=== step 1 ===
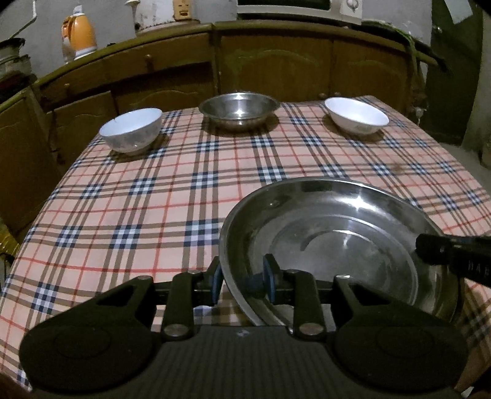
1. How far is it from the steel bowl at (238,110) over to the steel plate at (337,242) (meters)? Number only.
0.392
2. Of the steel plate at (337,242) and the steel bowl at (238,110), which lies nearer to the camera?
steel plate
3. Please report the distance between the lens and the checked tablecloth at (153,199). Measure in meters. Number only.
0.309
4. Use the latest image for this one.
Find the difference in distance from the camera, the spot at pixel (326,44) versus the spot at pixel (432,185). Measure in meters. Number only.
0.260
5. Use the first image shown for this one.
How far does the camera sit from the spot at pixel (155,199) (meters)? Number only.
0.311
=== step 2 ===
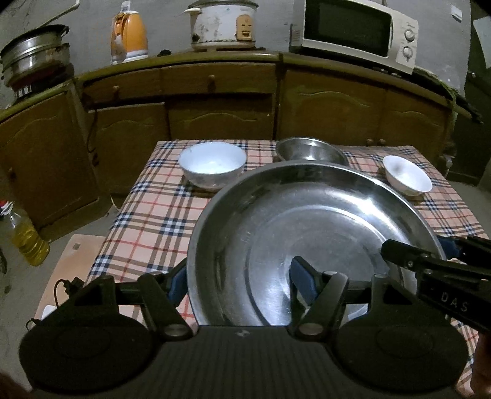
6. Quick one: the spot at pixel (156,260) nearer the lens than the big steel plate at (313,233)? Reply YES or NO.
NO
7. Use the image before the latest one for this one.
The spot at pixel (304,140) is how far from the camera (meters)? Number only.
0.413
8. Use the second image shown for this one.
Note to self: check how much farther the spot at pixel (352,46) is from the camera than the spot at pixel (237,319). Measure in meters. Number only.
0.450
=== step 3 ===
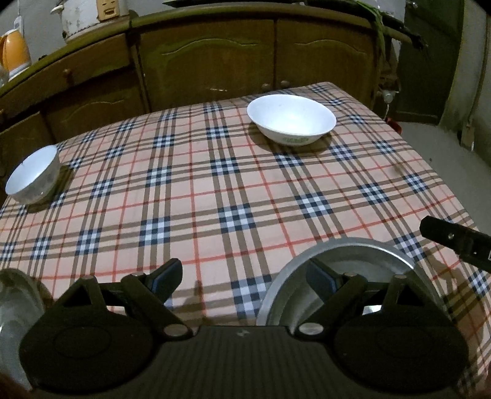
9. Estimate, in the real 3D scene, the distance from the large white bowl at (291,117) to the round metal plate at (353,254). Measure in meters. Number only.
0.299
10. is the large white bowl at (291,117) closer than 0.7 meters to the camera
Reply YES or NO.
YES
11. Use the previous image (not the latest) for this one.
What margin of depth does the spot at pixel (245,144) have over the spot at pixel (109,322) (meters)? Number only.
0.558
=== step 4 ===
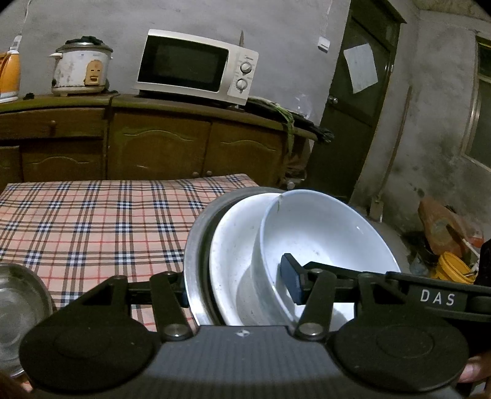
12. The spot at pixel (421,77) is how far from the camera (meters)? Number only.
1.557
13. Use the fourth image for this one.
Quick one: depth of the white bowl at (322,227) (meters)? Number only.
0.179
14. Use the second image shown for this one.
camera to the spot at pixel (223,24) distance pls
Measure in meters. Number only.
0.631
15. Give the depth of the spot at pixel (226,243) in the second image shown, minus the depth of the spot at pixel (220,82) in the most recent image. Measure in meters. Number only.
-0.619
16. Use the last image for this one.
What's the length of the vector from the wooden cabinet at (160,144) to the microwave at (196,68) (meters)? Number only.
0.324
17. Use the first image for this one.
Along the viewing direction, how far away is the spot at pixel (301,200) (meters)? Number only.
0.234
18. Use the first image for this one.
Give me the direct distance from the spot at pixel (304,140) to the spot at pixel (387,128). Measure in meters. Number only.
0.258
